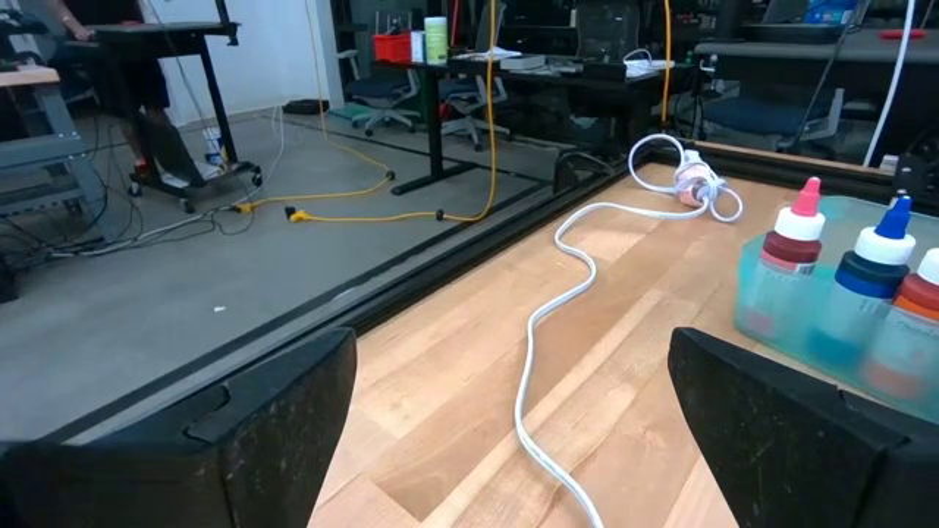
1. How far must you still advance to be level with the white cap seen at column 800, row 228?
A) 99 millimetres B) 212 millimetres
B)
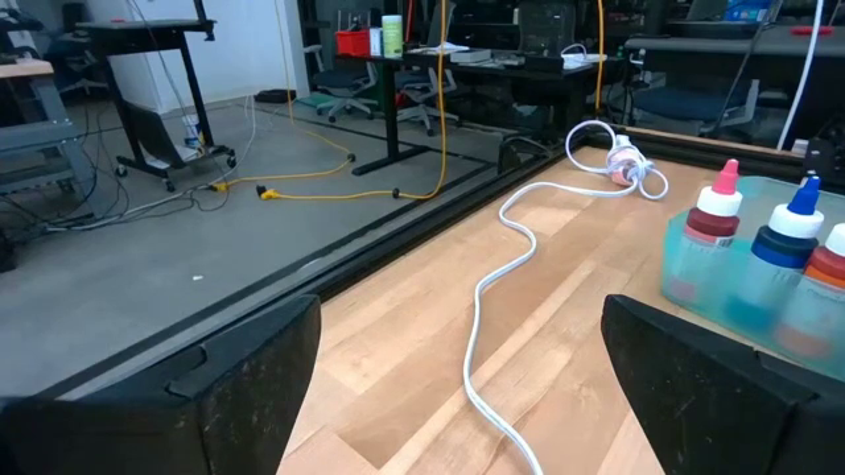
2. How far must you still advance to be level with the white cap seen at column 720, row 205?
A) 212 millimetres B) 313 millimetres C) 681 millimetres D) 462 millimetres
A)
